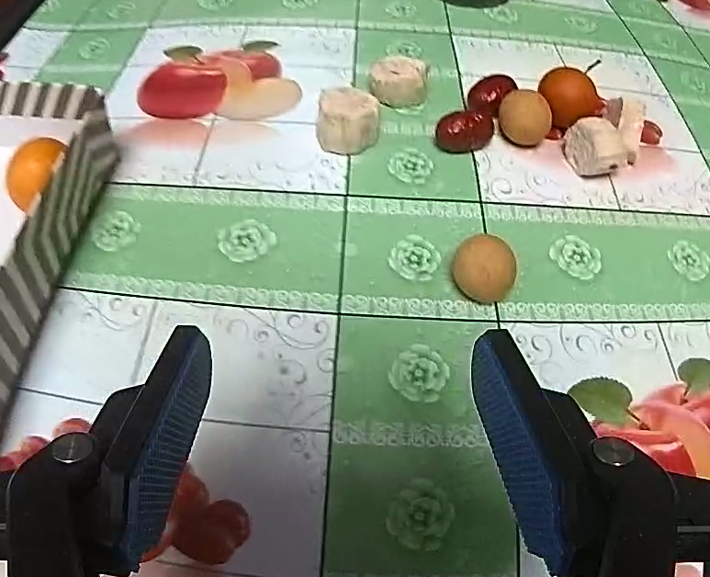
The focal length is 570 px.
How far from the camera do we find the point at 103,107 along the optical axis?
0.212 metres

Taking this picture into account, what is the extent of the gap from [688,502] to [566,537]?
0.074ft

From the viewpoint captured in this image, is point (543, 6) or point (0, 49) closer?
point (0, 49)

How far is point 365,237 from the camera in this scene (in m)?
0.225

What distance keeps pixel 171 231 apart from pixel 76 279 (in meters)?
0.044

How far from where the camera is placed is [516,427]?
0.095 m

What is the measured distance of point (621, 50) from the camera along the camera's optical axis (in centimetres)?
31.9

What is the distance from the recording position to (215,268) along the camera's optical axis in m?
0.214

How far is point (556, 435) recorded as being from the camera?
8.7 cm

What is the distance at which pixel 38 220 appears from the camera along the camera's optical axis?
6.86 inches

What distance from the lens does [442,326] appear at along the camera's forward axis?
0.202 metres

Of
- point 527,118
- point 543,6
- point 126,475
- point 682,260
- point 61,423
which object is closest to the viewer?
point 126,475

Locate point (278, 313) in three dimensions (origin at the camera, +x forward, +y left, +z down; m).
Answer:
(0.203, 0.027, 0.009)

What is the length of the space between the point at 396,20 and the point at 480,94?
0.103 metres

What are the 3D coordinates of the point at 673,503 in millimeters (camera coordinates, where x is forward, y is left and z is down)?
(69, -46, 33)

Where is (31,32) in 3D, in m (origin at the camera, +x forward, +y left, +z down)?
(0.313, 0.223, -0.168)

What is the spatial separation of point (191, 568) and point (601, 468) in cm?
12.4

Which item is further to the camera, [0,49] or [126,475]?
[0,49]

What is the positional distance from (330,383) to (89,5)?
332mm

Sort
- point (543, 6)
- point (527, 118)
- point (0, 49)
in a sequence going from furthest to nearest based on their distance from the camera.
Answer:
point (543, 6) > point (0, 49) > point (527, 118)

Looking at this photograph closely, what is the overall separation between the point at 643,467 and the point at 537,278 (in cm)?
14.4

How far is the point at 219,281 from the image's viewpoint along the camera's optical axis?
0.210m

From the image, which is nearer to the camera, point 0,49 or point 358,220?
point 358,220
